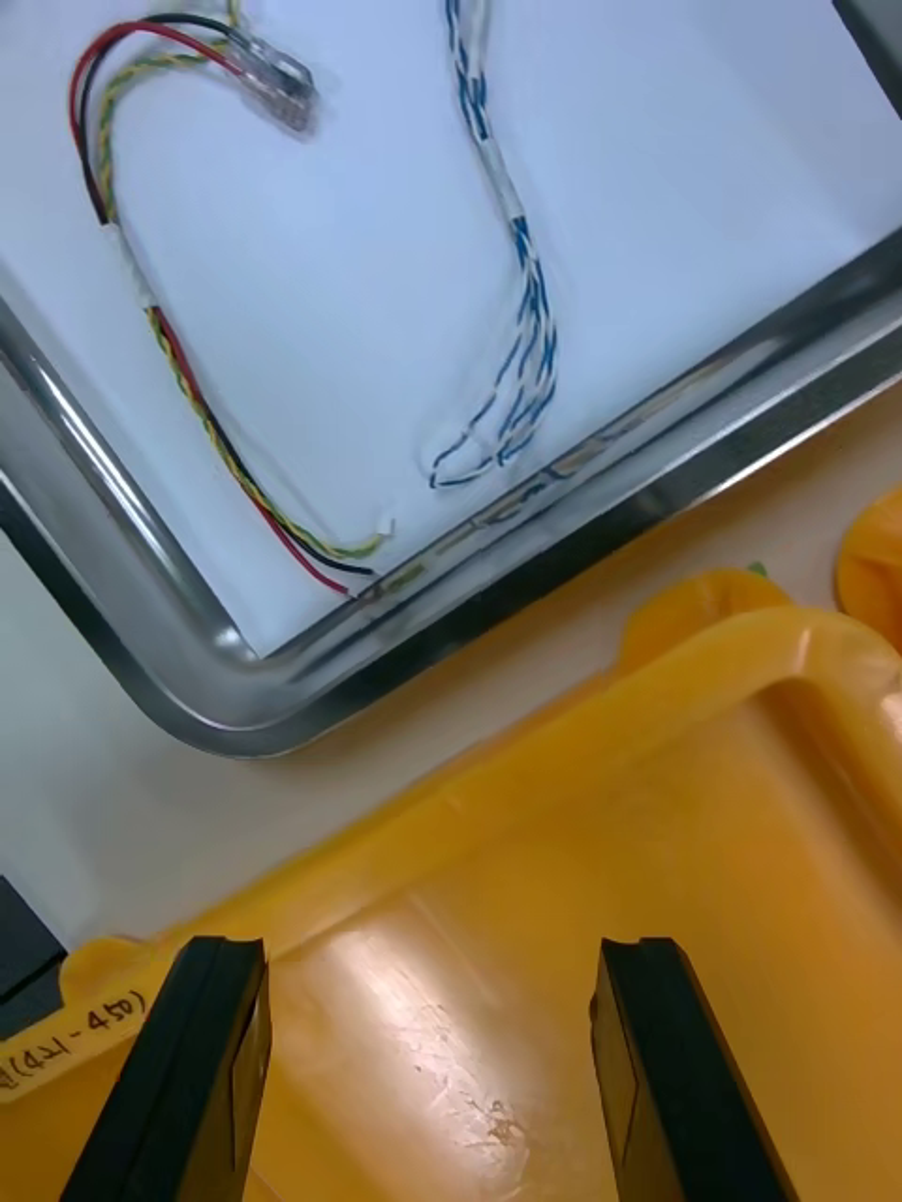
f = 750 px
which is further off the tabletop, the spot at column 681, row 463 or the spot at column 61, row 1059 the spot at column 61, row 1059
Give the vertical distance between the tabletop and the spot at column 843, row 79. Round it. about 0 centimeters
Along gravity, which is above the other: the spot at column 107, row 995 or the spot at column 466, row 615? the spot at column 107, row 995
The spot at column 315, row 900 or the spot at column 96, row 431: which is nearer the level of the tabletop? the spot at column 96, row 431
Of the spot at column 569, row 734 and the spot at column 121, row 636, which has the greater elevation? the spot at column 569, row 734
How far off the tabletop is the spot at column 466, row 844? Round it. about 7 centimeters
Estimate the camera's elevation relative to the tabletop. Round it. about 21 centimeters
